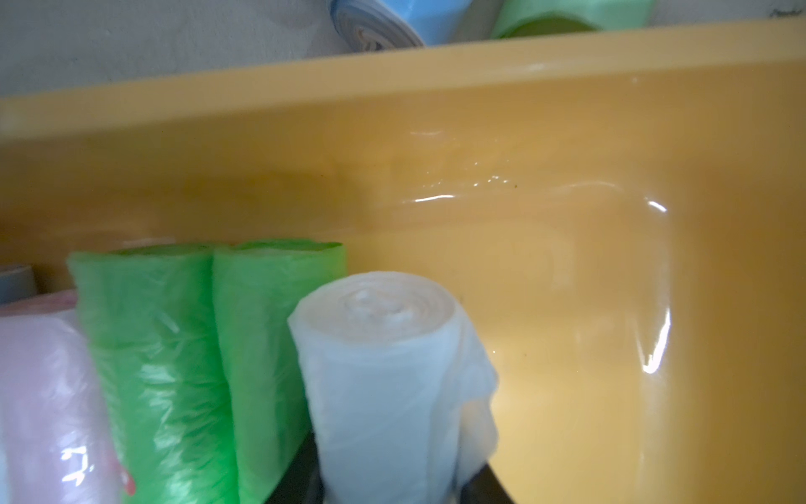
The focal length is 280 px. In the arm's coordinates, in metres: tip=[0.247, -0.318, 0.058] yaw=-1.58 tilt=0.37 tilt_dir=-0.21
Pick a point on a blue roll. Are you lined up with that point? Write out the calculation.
Blue roll: at (376, 25)
Going straight down, the gripper lands at: (383, 346)
Offset right in the image ≈ -0.003 m
Offset up in the image ≈ 0.114 m
Image right, in the arm's axes = (cos(yaw), sin(yaw)) = (cos(-1.58), sin(-1.58)) = (-0.009, -1.000)
Image up, in the arm's axes = (-sin(yaw), cos(yaw)) = (1.000, -0.009)
Move = offset right × image right + offset up × image up = -0.003 × (-0.009, -1.000) + 0.114 × (1.000, -0.009) = (0.114, 0.002) m
Goal = tip + move = (0.247, -0.318) + (0.114, 0.002) = (0.361, -0.316) m
Distance to move = √(0.114² + 0.002²) = 0.114 m
Lined up (within 0.02 m)? 0.114 ≥ 0.02, so no
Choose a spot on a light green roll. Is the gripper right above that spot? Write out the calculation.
Light green roll: at (566, 18)
Going straight down, the gripper lands at: (383, 346)
Offset right in the image ≈ 0.056 m
Offset up in the image ≈ 0.116 m
Image right, in the arm's axes = (cos(yaw), sin(yaw)) = (cos(-1.58), sin(-1.58)) = (-0.009, -1.000)
Image up, in the arm's axes = (-sin(yaw), cos(yaw)) = (1.000, -0.009)
Move = offset right × image right + offset up × image up = 0.056 × (-0.009, -1.000) + 0.116 × (1.000, -0.009) = (0.115, -0.057) m
Goal = tip + move = (0.247, -0.318) + (0.115, -0.057) = (0.362, -0.375) m
Distance to move = √(0.115² + (-0.057)²) = 0.128 m
Lined up (within 0.02 m)? 0.128 ≥ 0.02, so no
